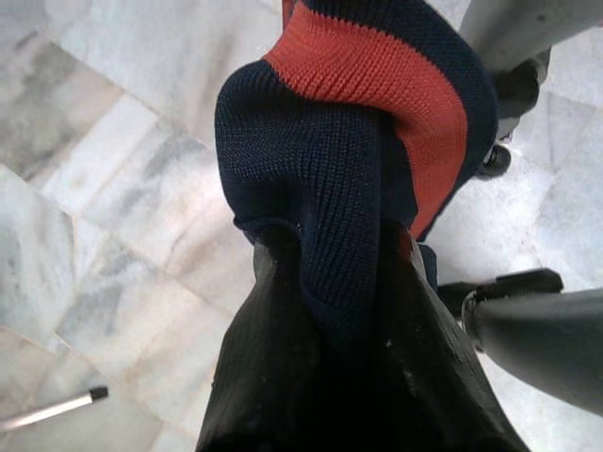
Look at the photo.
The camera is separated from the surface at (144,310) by 78.2 centimetres.
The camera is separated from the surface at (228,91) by 7.5 centimetres.
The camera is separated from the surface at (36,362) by 82.6 centimetres.
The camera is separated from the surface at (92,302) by 80.7 centimetres.
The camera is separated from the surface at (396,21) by 6.1 centimetres.
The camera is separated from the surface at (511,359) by 30.0 centimetres.
